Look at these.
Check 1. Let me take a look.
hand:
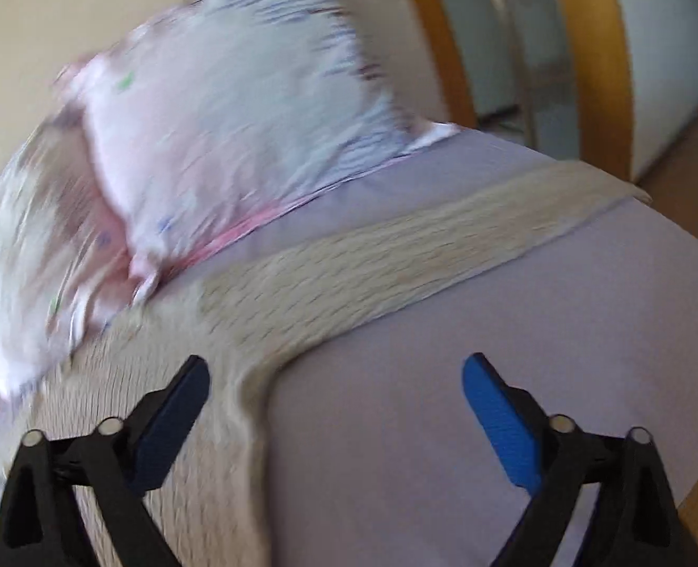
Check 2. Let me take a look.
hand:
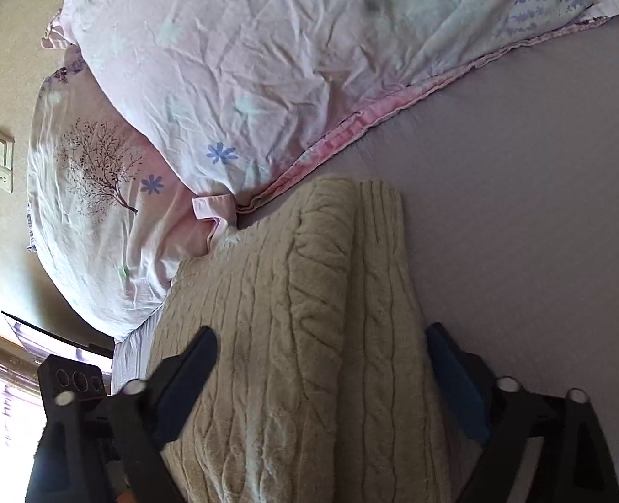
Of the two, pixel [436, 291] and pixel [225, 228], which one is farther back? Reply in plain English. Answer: Seen from the camera, of pixel [436, 291] and pixel [225, 228] the further one is pixel [225, 228].
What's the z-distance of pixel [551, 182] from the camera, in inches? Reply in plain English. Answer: Pixel [551, 182] sits 3.6 in from the camera.
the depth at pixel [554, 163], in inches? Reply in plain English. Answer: From the viewpoint of this photo, pixel [554, 163] is 3.6 in away.
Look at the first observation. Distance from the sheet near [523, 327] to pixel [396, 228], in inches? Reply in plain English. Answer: Straight-line distance, pixel [396, 228] to the sheet near [523, 327]: 6.3 in.
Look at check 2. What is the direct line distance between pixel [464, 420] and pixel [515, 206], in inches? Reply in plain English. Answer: The actual distance between pixel [464, 420] and pixel [515, 206] is close to 3.7 in.
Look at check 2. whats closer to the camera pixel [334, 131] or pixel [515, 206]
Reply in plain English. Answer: Between pixel [515, 206] and pixel [334, 131], the nearer to the camera turns out to be pixel [515, 206].
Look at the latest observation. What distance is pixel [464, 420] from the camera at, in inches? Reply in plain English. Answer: Along the camera's viewing axis, pixel [464, 420] is 2.8 in out.
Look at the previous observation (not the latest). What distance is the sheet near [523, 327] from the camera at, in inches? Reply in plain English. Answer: The sheet near [523, 327] appears at a camera distance of 7.1 in.
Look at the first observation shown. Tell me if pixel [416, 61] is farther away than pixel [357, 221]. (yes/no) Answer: yes
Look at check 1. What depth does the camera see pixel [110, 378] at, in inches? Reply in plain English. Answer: The camera sees pixel [110, 378] at a depth of 11.5 in.
